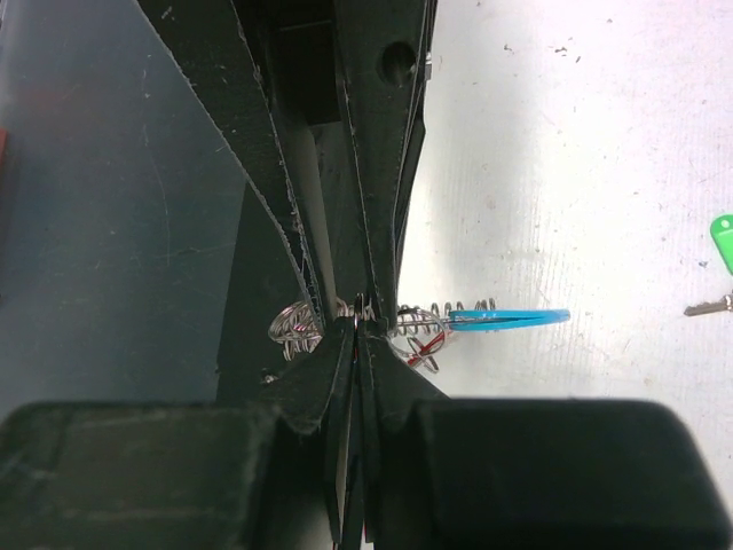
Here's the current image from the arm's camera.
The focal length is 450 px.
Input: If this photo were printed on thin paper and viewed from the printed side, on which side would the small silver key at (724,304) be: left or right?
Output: right
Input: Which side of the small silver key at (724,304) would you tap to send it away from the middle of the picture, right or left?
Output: left
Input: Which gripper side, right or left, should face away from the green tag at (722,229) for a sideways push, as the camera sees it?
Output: left
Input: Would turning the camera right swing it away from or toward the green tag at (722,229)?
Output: toward
